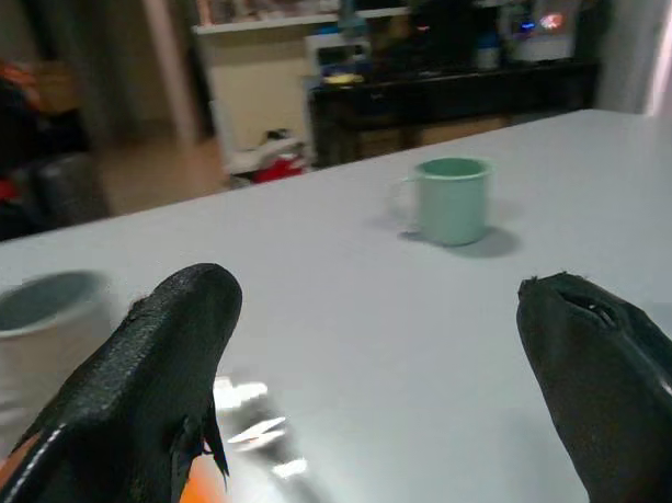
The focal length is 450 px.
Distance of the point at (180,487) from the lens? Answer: about 7.3 cm
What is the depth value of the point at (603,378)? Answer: about 7.1 cm
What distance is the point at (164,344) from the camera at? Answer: about 6.7 cm
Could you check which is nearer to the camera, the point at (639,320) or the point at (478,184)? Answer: the point at (639,320)
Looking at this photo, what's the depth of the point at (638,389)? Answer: about 6.5 cm
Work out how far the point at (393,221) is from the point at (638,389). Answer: about 48.7 cm
